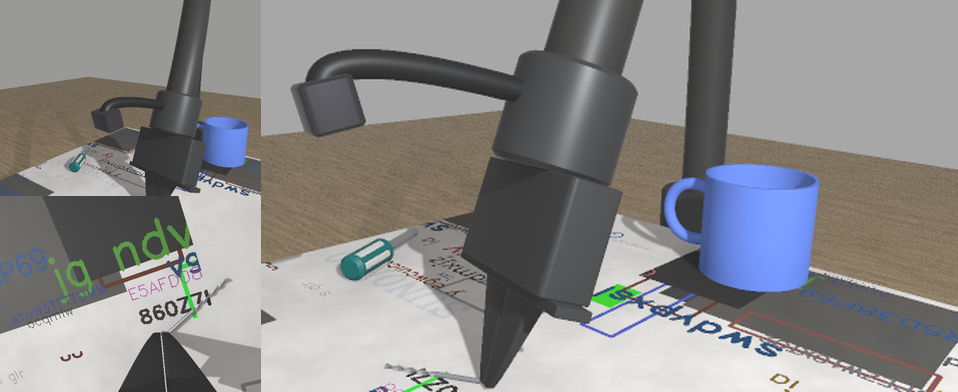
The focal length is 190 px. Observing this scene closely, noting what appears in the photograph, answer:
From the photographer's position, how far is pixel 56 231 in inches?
5.98

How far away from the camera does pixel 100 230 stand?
0.476 ft

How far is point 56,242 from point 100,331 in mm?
79

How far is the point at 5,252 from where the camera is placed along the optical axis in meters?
0.16

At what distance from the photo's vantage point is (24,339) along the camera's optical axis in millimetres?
181

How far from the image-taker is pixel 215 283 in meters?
0.14

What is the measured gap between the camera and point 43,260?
160 mm

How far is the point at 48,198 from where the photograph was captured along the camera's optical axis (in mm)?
147

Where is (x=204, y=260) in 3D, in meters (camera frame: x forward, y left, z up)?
(0.136, -0.054, 0.024)

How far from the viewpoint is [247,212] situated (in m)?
0.12

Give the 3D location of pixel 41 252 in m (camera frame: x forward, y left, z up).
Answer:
(0.158, 0.069, 0.034)

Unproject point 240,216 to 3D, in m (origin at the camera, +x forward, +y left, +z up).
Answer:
(0.125, -0.075, 0.053)

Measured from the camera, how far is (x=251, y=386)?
5.99 inches
